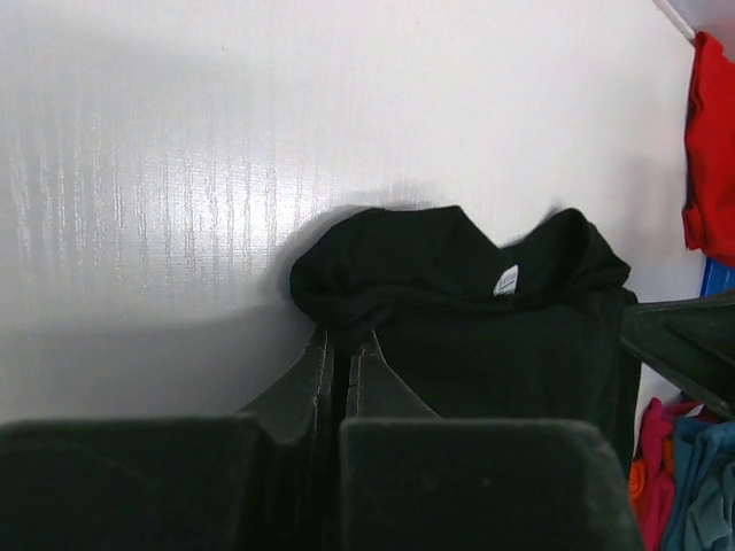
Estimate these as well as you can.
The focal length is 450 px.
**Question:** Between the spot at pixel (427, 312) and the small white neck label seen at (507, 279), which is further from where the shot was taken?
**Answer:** the small white neck label seen at (507, 279)

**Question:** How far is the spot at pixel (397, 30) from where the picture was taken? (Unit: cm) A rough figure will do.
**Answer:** 15 cm

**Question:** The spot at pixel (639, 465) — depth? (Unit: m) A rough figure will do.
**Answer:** 0.41 m

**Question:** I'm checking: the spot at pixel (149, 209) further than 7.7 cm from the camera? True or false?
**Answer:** true

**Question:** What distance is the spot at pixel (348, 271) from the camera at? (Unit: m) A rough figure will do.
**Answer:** 0.14 m

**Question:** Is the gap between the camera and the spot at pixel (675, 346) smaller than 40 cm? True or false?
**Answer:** true

